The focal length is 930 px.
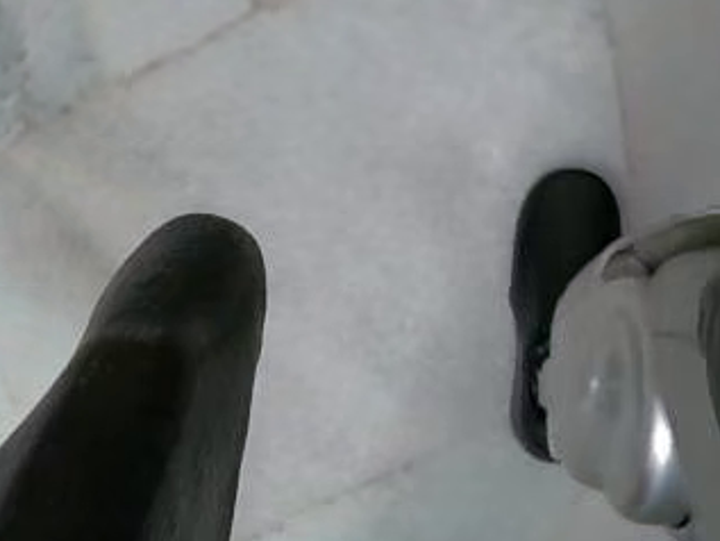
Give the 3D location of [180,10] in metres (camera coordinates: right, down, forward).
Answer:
(-0.120, -0.175, 0.622)

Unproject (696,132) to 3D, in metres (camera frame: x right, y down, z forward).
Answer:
(0.223, -0.091, 0.592)

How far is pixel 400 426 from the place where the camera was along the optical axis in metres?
0.651

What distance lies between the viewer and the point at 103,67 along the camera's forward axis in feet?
2.093

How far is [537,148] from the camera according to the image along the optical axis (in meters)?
0.605

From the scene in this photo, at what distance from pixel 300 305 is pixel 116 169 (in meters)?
0.159

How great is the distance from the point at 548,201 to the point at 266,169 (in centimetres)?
19.2

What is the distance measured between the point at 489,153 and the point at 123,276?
0.534m

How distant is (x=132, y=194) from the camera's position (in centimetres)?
65.0

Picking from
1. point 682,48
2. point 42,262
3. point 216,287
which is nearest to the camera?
point 216,287

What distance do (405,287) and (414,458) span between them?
0.123m

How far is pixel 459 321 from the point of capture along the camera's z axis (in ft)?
2.079

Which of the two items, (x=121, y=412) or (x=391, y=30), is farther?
(x=391, y=30)

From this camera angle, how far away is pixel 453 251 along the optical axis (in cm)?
62.6

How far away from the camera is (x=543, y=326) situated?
574 mm

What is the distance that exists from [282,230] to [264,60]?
0.116 metres

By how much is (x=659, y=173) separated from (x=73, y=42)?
0.408m

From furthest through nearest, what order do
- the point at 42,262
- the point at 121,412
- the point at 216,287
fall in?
the point at 42,262 → the point at 216,287 → the point at 121,412

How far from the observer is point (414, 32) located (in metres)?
0.602

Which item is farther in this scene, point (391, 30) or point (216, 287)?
point (391, 30)

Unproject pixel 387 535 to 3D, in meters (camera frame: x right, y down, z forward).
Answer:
(0.020, 0.190, 0.666)

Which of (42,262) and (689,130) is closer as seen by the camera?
(689,130)

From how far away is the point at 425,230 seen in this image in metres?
0.625
